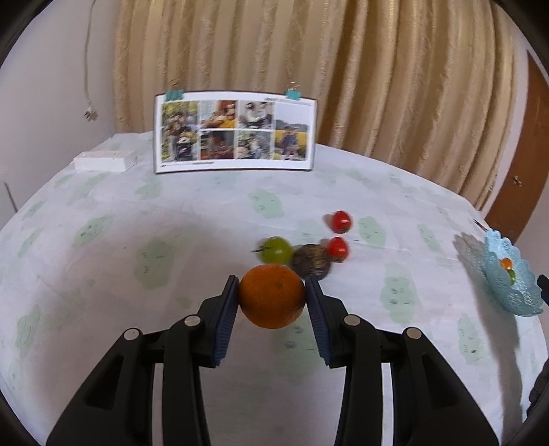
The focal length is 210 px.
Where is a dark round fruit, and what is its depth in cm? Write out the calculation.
Pixel: (311, 259)
Edge pixels: (292, 259), (330, 263)
Span in pixels = √((330 - 292)² + (263 - 259)²) = 38 px
True span ≈ 3.7 cm
Distance from the camera = focal length · true span / span in pixels = 210 · 3.7 / 38 = 20.4 cm
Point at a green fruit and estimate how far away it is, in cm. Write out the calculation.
Pixel: (277, 251)
Edge pixels: (260, 249), (292, 251)
Span in pixels = √((292 - 260)² + (251 - 249)²) = 32 px
True span ≈ 3.1 cm
Distance from the camera = focal length · true span / span in pixels = 210 · 3.1 / 32 = 20.3 cm
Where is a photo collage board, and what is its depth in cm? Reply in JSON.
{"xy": [202, 130], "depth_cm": 32.1}
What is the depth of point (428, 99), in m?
0.598
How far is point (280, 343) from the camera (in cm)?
14.7
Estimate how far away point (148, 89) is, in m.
0.649
